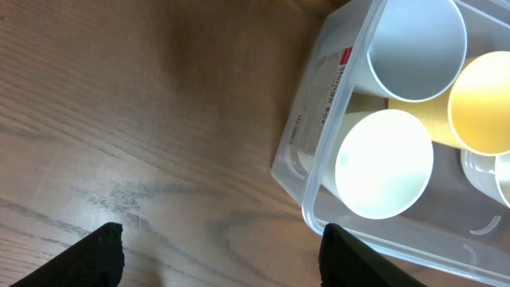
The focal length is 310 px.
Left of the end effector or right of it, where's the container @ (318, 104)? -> right
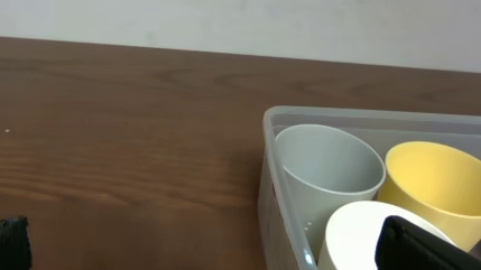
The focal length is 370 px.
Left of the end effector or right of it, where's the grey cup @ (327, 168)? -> right
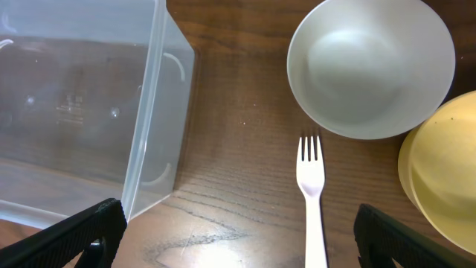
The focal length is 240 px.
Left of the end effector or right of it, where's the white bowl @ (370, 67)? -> right
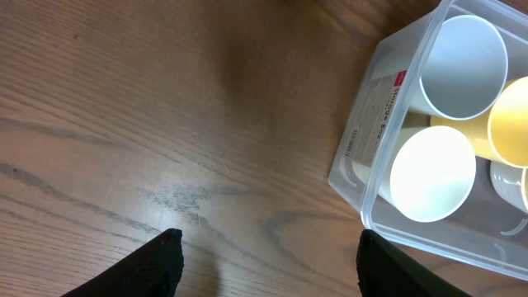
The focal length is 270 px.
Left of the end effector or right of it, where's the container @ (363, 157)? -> right
